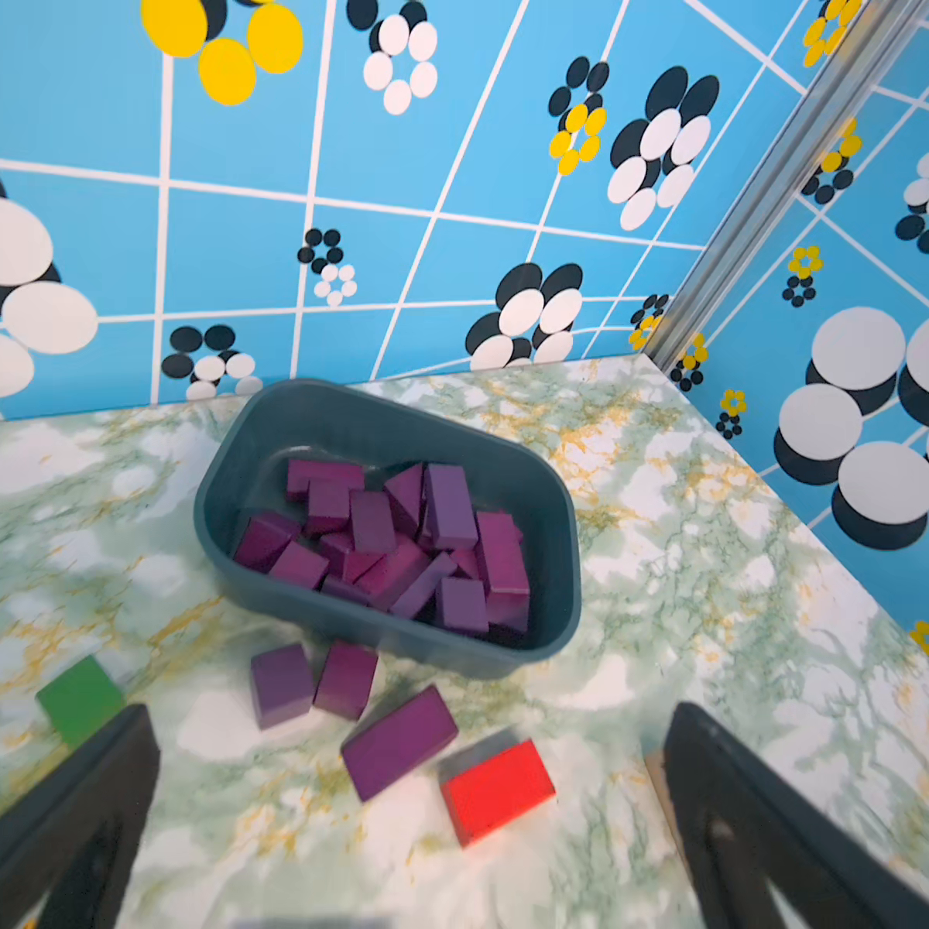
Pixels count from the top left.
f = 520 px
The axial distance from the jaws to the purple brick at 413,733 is 0.133 metres.
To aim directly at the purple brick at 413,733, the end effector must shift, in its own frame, down.
